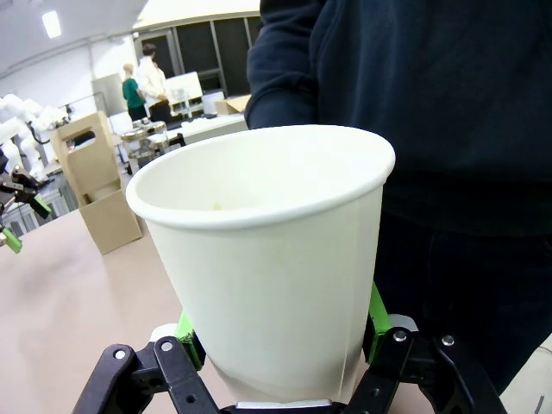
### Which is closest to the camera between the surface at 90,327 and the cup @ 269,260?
the cup @ 269,260

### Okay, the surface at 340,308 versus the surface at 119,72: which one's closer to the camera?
the surface at 340,308

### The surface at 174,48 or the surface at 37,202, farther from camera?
the surface at 174,48

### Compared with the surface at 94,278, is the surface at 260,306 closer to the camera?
yes

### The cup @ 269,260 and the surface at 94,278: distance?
approx. 17.6 in

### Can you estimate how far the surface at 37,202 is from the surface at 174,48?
approx. 254.5 in

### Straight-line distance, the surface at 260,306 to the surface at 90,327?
approx. 13.5 in

